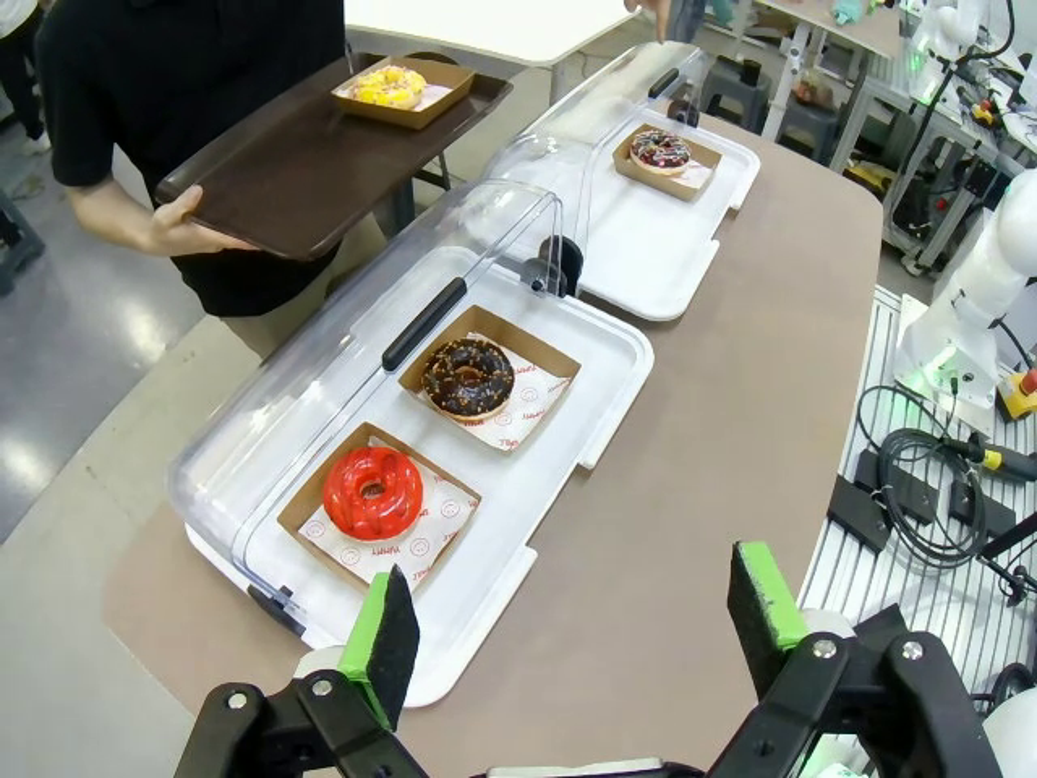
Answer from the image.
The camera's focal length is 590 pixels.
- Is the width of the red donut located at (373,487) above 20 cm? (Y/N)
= N
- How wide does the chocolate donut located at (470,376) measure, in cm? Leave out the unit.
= 9.3
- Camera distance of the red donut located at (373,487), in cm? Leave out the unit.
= 52.0
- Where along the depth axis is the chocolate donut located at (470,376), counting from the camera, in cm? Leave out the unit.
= 59.5
